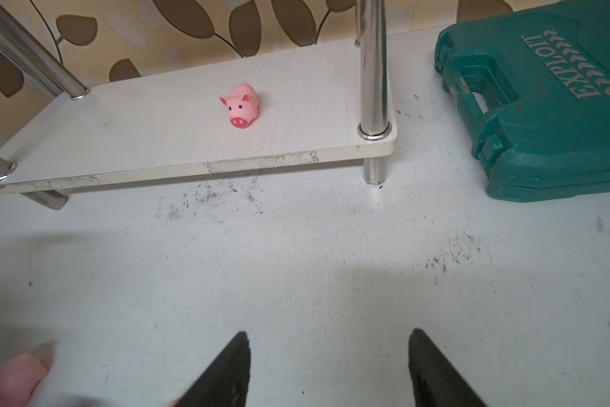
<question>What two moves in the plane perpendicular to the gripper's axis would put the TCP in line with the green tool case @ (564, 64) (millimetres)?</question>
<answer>Right 233mm and up 100mm</answer>
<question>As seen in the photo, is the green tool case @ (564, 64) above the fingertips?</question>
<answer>Yes</answer>
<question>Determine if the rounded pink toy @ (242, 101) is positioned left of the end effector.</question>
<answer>Yes</answer>
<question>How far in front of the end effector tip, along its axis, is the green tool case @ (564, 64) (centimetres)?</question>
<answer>Approx. 20.9cm</answer>
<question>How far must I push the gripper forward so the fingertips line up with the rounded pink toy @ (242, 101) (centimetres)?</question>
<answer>Approx. 22.2cm</answer>
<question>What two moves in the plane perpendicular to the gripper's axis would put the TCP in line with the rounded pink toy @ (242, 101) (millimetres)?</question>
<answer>Left 91mm and up 67mm</answer>
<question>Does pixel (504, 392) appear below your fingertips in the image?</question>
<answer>Yes</answer>
